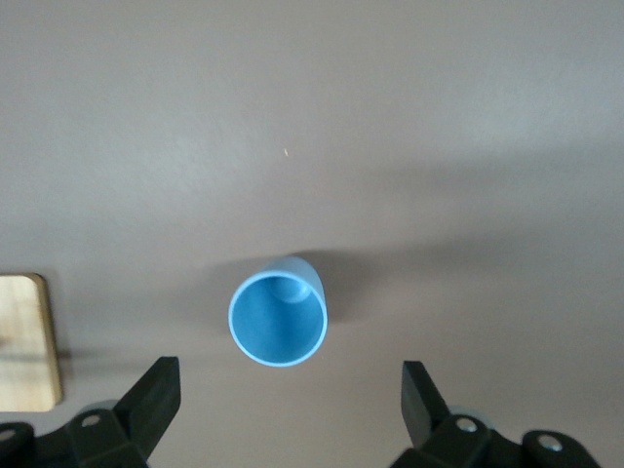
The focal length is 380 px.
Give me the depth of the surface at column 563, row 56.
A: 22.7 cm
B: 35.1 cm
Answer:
B: 35.1 cm
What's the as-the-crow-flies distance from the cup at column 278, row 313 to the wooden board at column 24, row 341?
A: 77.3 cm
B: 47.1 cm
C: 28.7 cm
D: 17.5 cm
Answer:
C: 28.7 cm
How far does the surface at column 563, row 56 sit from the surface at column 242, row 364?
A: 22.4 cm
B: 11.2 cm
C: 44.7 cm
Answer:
C: 44.7 cm
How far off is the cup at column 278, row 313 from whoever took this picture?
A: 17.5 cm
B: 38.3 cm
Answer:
B: 38.3 cm
